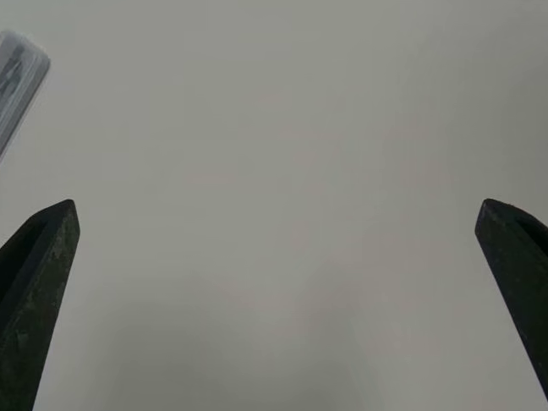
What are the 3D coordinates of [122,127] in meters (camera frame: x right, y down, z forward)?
(-0.088, -0.045, 0.312)

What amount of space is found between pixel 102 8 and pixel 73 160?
9.1 cm

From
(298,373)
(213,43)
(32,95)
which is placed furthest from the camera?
(32,95)

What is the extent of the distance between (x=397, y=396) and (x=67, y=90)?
0.831 feet

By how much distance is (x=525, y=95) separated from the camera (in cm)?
24.2

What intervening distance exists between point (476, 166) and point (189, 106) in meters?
0.15

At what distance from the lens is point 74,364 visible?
312 millimetres

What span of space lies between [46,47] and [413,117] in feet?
0.75

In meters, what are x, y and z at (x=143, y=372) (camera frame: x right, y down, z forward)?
(-0.073, 0.093, 0.296)

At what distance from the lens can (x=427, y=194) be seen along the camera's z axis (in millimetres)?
253

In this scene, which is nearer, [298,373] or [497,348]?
[497,348]

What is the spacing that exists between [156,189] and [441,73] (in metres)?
0.16

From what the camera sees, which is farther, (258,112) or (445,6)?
(258,112)

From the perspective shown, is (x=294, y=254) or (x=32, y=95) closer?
(x=294, y=254)

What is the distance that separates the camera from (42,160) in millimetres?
331

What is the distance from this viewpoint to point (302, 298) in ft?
0.88

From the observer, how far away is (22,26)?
1.127ft

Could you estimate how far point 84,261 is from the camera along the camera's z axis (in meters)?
0.31

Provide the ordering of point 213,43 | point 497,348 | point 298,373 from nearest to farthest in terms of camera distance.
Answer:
point 497,348 < point 298,373 < point 213,43

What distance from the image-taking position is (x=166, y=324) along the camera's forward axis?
0.29 metres

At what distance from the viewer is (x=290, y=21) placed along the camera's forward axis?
0.28 metres

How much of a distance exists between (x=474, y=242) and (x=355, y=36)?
11.1 centimetres

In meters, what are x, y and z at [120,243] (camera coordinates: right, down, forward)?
(-0.088, 0.022, 0.307)
